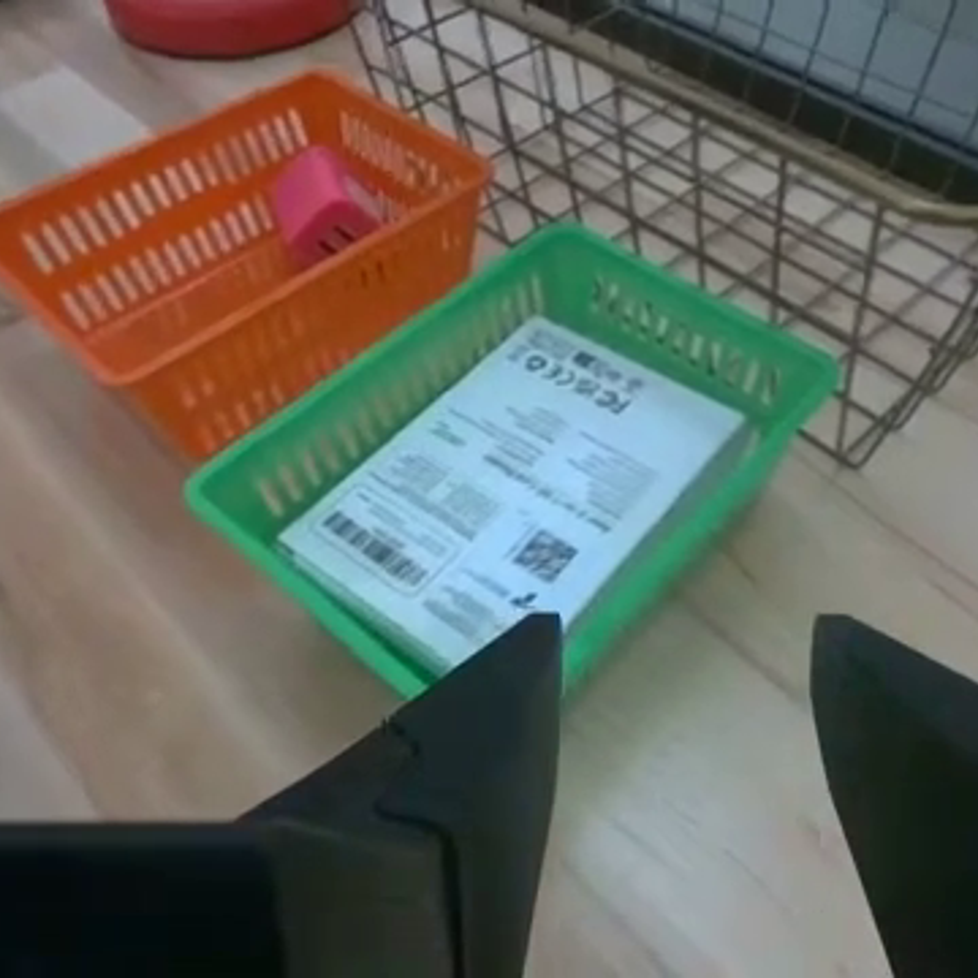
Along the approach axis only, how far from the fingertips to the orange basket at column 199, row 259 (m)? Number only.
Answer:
0.28
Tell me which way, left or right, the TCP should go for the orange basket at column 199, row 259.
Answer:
left
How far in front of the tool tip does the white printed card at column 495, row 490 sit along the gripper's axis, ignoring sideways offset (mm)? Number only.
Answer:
143
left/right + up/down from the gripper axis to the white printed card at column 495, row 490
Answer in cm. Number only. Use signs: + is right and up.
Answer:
-4, -3
